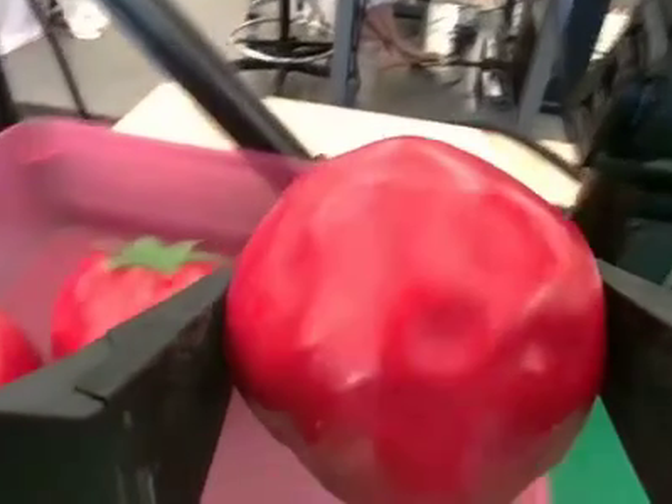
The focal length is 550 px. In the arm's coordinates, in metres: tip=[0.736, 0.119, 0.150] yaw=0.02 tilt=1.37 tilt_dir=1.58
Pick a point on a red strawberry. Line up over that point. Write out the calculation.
Red strawberry: pixel (415, 321)
Where the gripper would land: (399, 296)
Gap right in the picture ≈ -0.003 m
Gap up in the picture ≈ -0.029 m
Picture right, in the arm's axes = (cos(yaw), sin(yaw)) = (cos(0.02), sin(0.02)) = (1.000, 0.020)
Picture up, in the arm's axes = (-sin(yaw), cos(yaw)) = (-0.020, 1.000)
Move = gap right * picture right + gap up * picture up = -0.003 * (1.000, 0.020) + (-0.029) * (-0.020, 1.000) = (-0.002, -0.029) m
New position = tip + move = (0.736, 0.119) + (-0.002, -0.029) = (0.734, 0.090) m
Length of the move = sqrt((-0.002)^2 + (-0.029)^2) = 0.029 m
Already lined up (within 0.02 m)? 0.029 >= 0.02, so no
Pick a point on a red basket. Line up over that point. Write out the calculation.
Red basket: pixel (12, 184)
Where the gripper would land: (399, 296)
Gap right in the picture ≈ -0.173 m
Gap up in the picture ≈ 0.153 m
Picture right, in the arm's axes = (cos(yaw), sin(yaw)) = (cos(0.02), sin(0.02)) = (1.000, 0.020)
Picture up, in the arm's axes = (-sin(yaw), cos(yaw)) = (-0.020, 1.000)
Move = gap right * picture right + gap up * picture up = -0.173 * (1.000, 0.020) + 0.153 * (-0.020, 1.000) = (-0.176, 0.150) m
New position = tip + move = (0.736, 0.119) + (-0.176, 0.150) = (0.560, 0.269) m
Length of the move = sqrt((-0.176)^2 + 0.150^2) = 0.231 m
Already lined up (within 0.02 m)? 0.231 >= 0.02, so no
